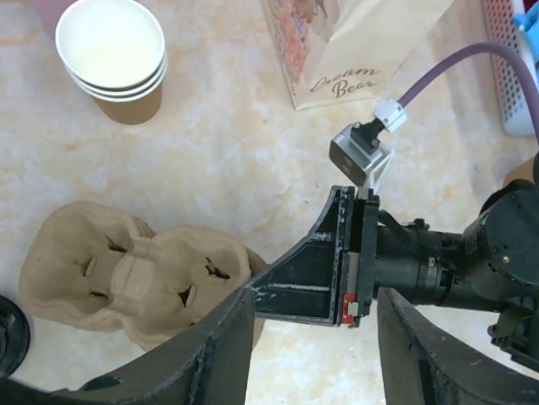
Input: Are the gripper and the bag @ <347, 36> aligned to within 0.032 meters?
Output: no
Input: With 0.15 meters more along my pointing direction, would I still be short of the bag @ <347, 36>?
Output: yes
